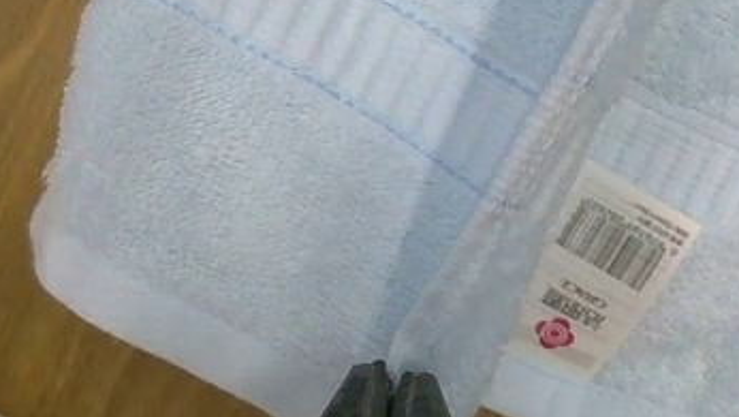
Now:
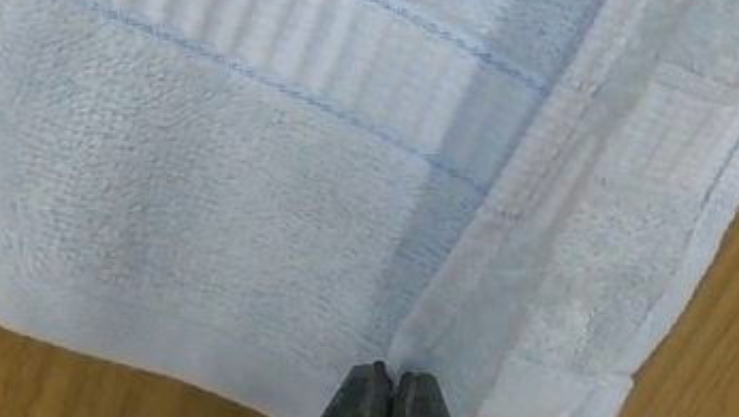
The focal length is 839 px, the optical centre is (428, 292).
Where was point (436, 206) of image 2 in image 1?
moved
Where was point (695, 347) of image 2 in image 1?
out of view
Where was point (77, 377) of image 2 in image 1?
out of view
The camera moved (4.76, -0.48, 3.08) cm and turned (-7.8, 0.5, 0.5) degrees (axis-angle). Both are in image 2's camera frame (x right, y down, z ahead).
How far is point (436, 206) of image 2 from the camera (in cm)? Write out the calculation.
In image 1: it moved, so can't triangulate
Depth by eye ≈ 16.8 cm
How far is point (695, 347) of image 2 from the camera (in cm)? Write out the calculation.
In image 1: out of view, so can't triangulate
Depth by eye ≈ 18.4 cm
